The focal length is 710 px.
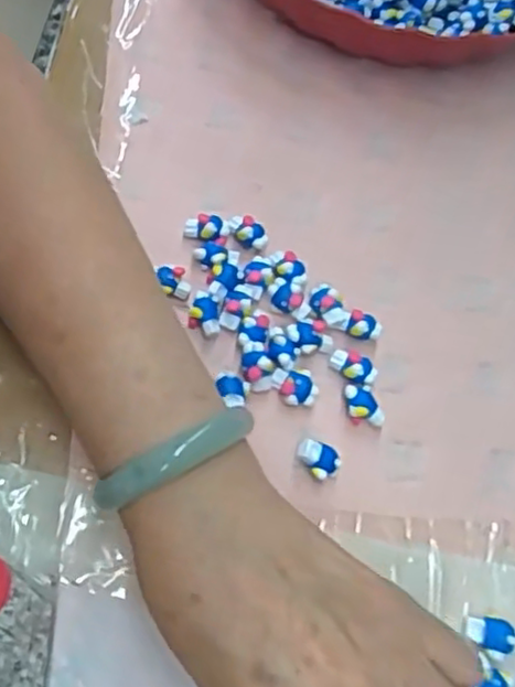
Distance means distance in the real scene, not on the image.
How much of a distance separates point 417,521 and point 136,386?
6.03 inches

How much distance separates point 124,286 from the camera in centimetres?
26.3

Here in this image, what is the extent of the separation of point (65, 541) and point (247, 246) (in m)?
0.167

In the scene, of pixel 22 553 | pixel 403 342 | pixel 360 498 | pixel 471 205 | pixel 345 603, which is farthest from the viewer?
pixel 471 205

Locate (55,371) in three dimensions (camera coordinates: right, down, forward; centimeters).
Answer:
(-7.7, 1.0, 26.1)

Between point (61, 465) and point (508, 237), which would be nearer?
point (61, 465)

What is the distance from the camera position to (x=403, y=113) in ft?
1.393

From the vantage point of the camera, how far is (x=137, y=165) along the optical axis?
37.3cm

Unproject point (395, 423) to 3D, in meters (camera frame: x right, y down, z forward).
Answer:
(0.061, 0.037, 0.352)

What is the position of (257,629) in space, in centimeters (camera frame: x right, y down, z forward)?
(-0.2, 9.1, 23.3)

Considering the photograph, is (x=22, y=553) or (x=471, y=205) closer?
(x=22, y=553)

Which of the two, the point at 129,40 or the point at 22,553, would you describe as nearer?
the point at 22,553

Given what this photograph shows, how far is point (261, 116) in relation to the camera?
0.406 meters

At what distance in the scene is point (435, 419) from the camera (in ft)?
1.176

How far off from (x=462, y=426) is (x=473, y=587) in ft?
0.236

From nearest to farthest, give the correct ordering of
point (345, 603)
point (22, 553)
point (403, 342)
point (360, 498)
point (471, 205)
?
point (345, 603) < point (22, 553) < point (360, 498) < point (403, 342) < point (471, 205)

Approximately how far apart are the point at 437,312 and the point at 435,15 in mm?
167

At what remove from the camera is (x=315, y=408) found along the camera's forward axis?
341 millimetres

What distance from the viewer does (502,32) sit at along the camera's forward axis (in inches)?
16.03

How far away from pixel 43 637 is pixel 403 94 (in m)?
0.346

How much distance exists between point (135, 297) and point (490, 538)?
0.194 meters

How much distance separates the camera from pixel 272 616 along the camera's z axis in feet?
0.768

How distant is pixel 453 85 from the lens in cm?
43.5
